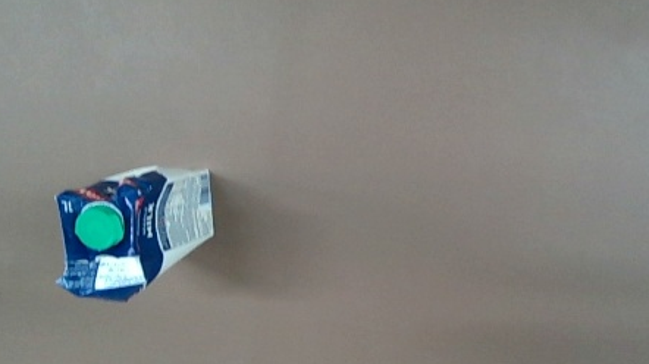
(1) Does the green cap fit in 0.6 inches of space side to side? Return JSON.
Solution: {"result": false}
